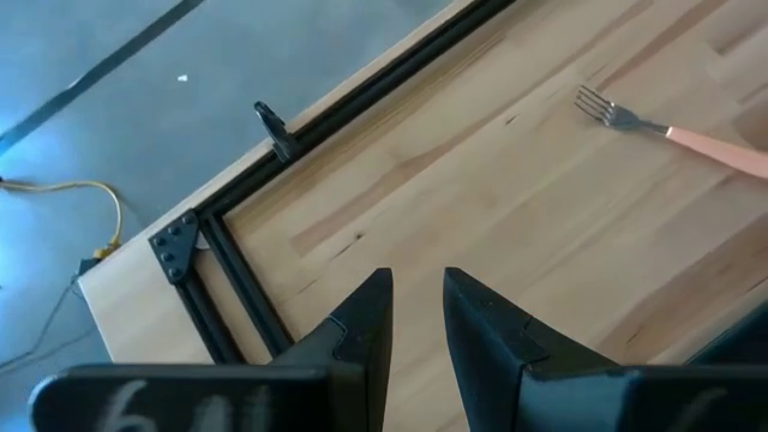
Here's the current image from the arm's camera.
(1) How far forward is the fork at (745, 160), measured from the fingertips along where the gripper points? In cm, please.
Solution: 25.8
(2) Would you say the black frame rail at (201, 222) is left or right of the gripper?
Solution: left
(3) Looking at the image, does the fork at (745, 160) sit to the right of the end effector? True or false?
Solution: true
